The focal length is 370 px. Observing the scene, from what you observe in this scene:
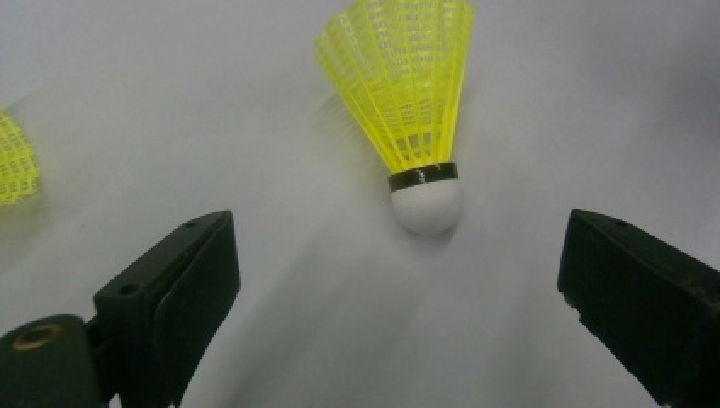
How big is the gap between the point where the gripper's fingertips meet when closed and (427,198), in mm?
23

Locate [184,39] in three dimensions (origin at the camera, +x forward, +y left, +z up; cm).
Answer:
(17.9, 8.6, 8.0)

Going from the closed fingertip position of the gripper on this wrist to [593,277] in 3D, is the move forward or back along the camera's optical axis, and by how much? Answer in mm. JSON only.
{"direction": "back", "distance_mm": 40}

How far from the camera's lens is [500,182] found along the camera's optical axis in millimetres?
166

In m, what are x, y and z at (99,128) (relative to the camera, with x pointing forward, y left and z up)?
(0.152, 0.109, 0.032)

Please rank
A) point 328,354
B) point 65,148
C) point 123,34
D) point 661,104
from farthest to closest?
1. point 661,104
2. point 123,34
3. point 65,148
4. point 328,354

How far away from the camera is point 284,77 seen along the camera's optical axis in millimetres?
177

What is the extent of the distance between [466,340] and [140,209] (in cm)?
13.1

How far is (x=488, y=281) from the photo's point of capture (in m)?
0.144

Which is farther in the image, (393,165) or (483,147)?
(483,147)

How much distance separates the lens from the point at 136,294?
0.061m

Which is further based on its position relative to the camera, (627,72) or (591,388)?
(627,72)

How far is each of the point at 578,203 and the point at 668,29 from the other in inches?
6.22

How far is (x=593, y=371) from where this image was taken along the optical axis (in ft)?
0.441

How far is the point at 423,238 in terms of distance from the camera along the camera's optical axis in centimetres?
14.9

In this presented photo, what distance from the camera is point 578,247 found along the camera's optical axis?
0.254 ft

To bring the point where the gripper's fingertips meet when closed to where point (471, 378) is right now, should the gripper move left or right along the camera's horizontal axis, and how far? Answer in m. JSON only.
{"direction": "right", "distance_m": 0.029}

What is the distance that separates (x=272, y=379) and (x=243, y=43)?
0.506ft

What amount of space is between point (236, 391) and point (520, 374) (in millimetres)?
98

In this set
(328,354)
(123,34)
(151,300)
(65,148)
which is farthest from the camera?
(123,34)

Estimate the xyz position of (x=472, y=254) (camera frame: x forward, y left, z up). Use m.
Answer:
(0.149, -0.045, -0.020)

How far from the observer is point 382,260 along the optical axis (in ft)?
0.469

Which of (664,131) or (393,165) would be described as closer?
(393,165)

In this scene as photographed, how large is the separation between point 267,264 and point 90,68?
4.86 inches

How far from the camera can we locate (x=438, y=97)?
5.23 inches

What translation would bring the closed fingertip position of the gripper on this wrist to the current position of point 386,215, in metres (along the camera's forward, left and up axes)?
(0.038, -0.001, 0.003)

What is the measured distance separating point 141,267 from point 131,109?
11.9 centimetres
